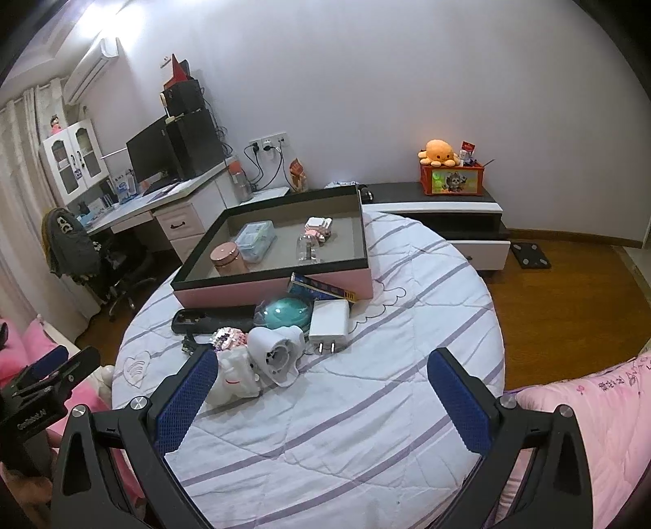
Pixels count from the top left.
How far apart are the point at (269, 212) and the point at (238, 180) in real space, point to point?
Around 1.095 m.
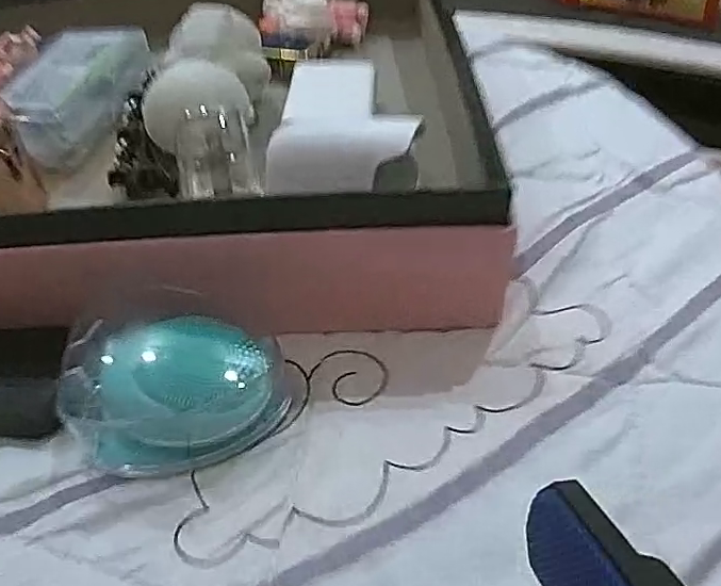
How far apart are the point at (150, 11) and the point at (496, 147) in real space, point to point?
Around 0.263 m.
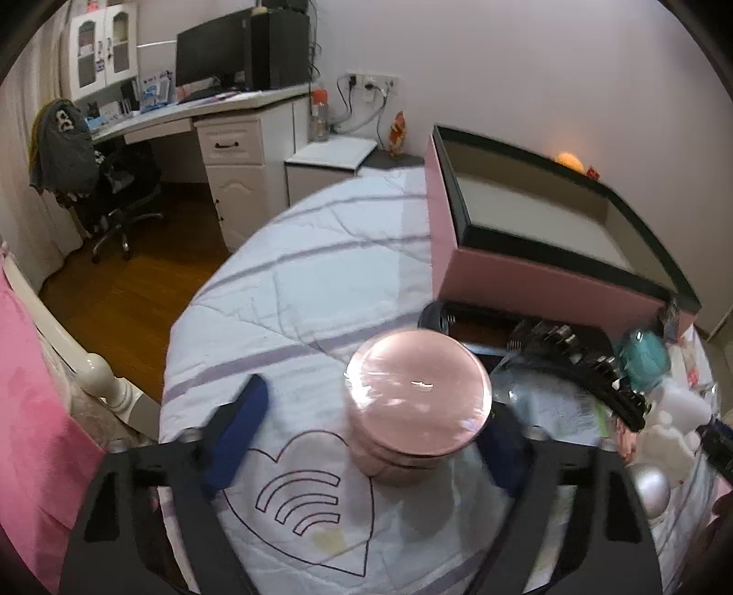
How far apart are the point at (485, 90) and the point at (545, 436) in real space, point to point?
Around 1.372 m.
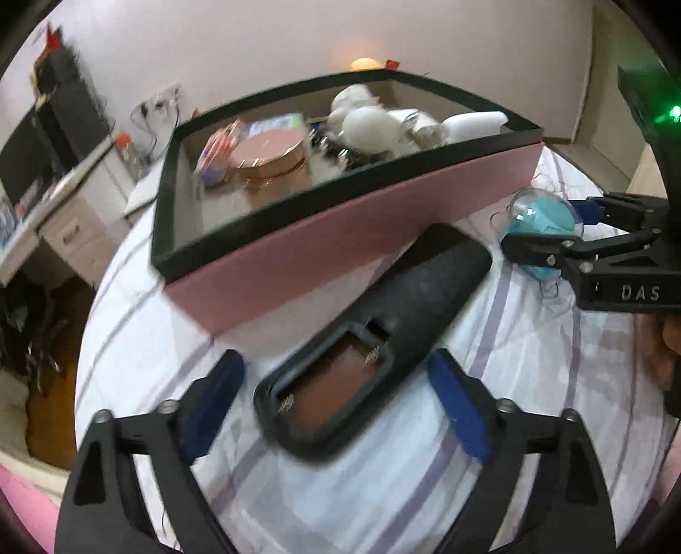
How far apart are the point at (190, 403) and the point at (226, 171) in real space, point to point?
Around 0.196 m.
